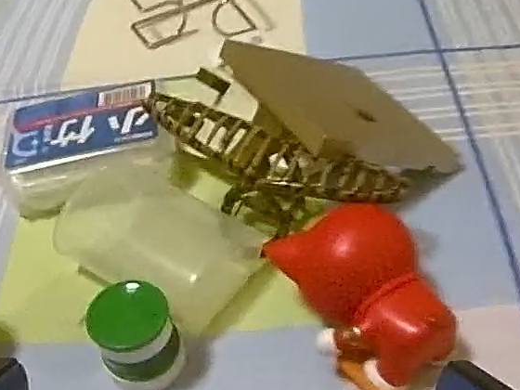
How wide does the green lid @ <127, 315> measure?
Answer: Around 3.1 cm.
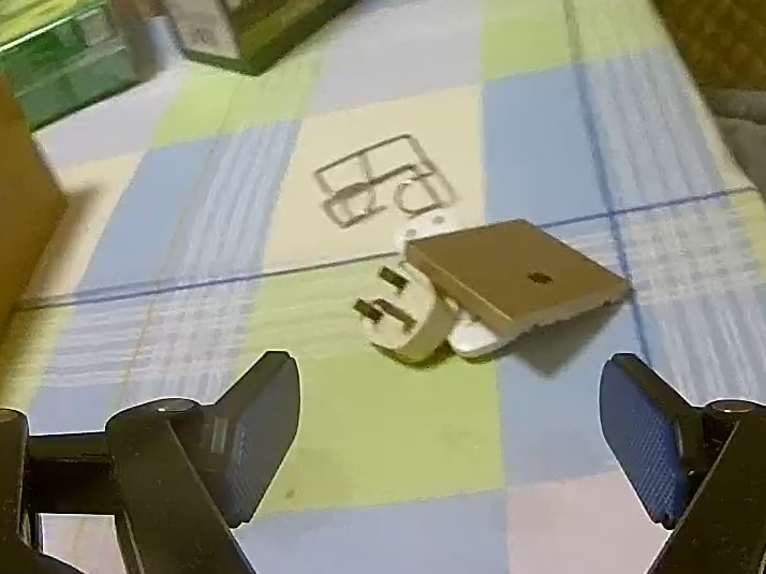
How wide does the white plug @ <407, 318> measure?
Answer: Around 4.6 cm.
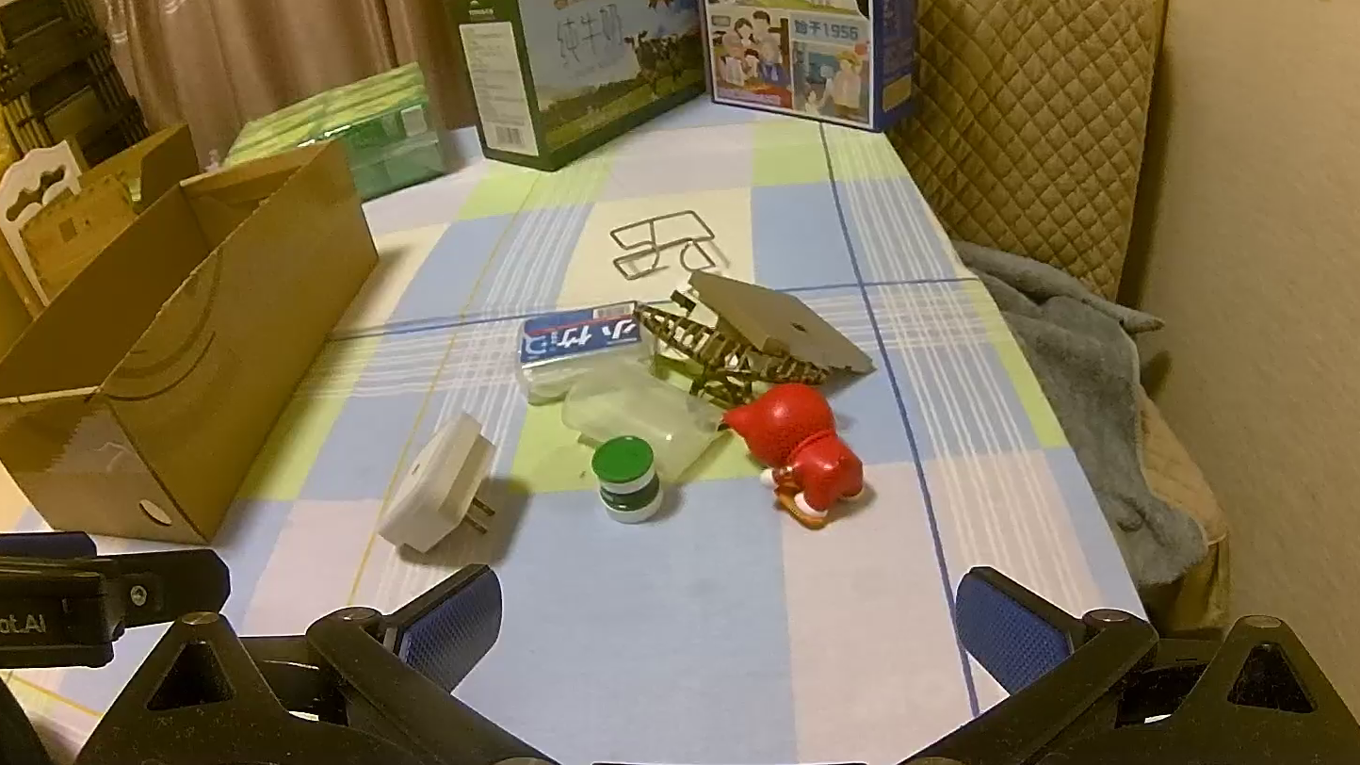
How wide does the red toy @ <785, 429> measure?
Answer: Around 4.2 cm.
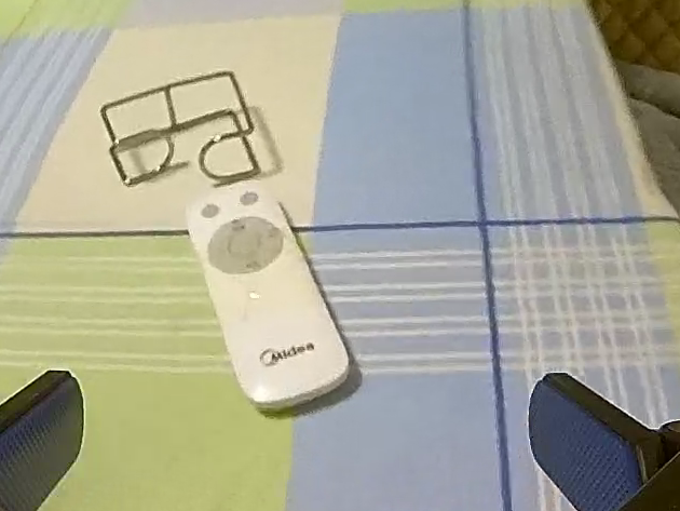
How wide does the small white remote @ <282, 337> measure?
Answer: Around 4.1 cm.
